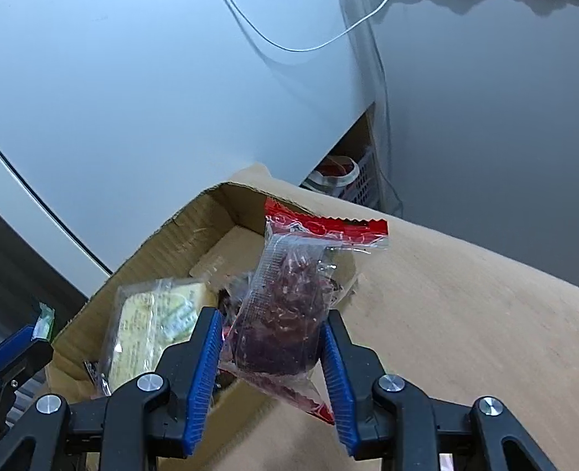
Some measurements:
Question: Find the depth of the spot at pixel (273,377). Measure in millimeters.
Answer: Close to 101 mm.

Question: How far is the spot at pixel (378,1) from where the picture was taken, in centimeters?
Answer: I'd say 50.6 cm.

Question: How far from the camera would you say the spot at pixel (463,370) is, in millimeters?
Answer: 210 mm, roughly.

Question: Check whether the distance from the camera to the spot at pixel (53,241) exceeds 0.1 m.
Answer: yep

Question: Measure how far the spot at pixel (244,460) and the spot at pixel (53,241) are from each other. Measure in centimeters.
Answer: approx 28.0 cm

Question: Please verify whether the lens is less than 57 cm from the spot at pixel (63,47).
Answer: yep

